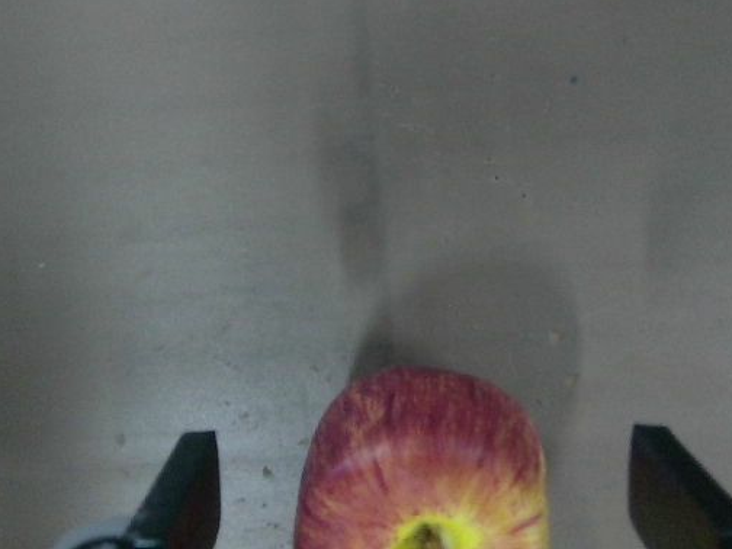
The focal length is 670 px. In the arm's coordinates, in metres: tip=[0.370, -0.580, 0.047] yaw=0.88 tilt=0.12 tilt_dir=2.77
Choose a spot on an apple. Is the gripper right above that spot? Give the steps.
Apple: pixel (427, 459)
Spot straight below the gripper: (420, 446)
Error right in the picture ≈ 0.001 m
Error up in the picture ≈ 0.000 m
Picture right, in the arm's axes = (cos(yaw), sin(yaw)) = (cos(0.88), sin(0.88)) = (0.637, 0.771)
Picture up, in the arm's axes = (-sin(yaw), cos(yaw)) = (-0.771, 0.637)
Move = error right × picture right + error up × picture up = 0.001 × (0.637, 0.771) + 0.000 × (-0.771, 0.637) = (0.001, 0.001) m
Target = tip + move = (0.370, -0.580) + (0.001, 0.001) = (0.371, -0.579) m
Distance to move = √(0.001² + 0.001²) = 0.001 m
Lined up (within 0.02 m)? 0.001 < 0.02, so yes
